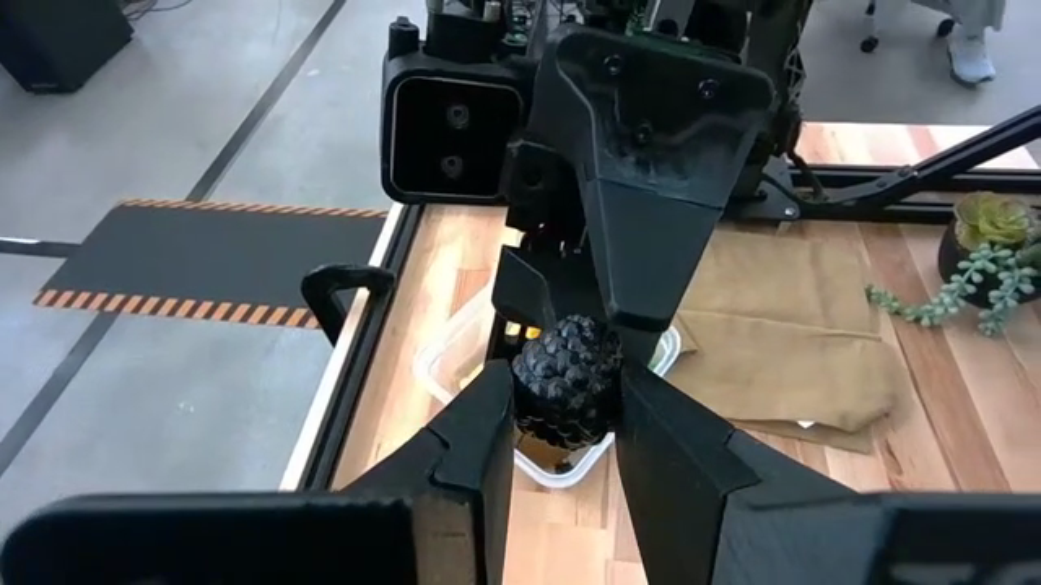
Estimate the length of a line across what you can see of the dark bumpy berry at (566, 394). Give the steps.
Real size ≈ 2.6 cm
Edge pixels: (566, 317), (566, 447)
Size in the image = 447 − 317 = 130 px
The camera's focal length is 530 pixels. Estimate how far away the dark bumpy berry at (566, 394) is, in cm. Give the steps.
Distance from the camera = focal length × real size / size in the image = 530 × 2.6 / 130 = 10.6 cm
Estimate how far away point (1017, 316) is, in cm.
49.4
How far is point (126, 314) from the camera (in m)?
1.700
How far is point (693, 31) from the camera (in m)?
0.173
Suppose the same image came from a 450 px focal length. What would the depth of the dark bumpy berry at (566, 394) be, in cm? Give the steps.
Distance from the camera = focal length × real size / size in the image = 450 × 2.6 / 130 = 9.0 cm
